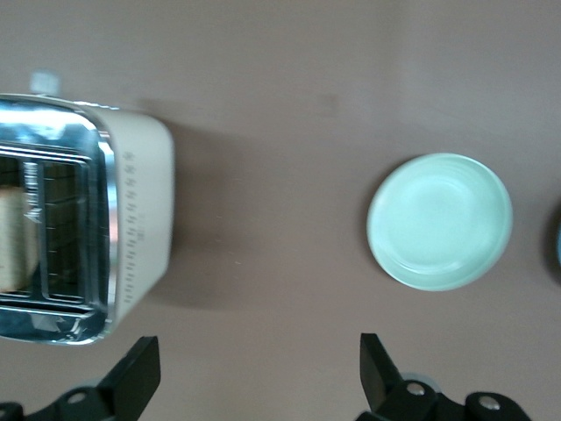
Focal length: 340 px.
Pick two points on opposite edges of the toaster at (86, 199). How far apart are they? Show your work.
Actual span ≈ 24.4 cm
Opposite edges: (86, 103), (86, 343)
Span in pixels = 343 - 103 = 240 px
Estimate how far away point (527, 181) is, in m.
0.487
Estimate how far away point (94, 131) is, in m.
0.301
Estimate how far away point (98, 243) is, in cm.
32.6
